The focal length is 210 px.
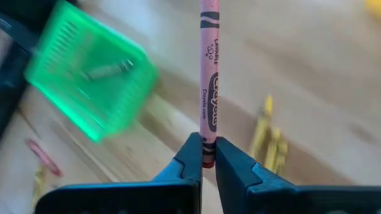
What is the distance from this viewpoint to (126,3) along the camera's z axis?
30.0 cm

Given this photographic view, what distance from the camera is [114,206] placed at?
0.036 m

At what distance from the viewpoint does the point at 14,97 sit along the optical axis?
0.349 meters

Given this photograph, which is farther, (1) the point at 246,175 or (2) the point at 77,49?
(2) the point at 77,49

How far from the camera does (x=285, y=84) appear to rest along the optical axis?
213 mm

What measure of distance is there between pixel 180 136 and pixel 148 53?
119mm

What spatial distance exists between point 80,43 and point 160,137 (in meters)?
0.180

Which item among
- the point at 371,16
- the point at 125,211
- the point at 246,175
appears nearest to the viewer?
the point at 125,211

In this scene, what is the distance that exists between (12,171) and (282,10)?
1.581 feet

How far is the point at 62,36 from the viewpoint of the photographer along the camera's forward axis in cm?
27.5

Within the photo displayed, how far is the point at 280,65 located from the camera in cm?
21.6

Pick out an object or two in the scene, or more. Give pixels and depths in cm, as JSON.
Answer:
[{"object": "red crayon", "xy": [209, 77], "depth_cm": 9.1}]

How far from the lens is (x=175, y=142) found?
25.2 centimetres

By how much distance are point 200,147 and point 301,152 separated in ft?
0.517

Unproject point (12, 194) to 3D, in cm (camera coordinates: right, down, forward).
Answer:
(-30.5, 15.0, 35.3)

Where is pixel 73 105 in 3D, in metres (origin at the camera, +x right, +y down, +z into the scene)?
(-0.153, -0.002, 0.271)

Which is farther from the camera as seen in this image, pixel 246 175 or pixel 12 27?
pixel 12 27

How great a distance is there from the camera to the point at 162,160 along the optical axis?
0.256 metres
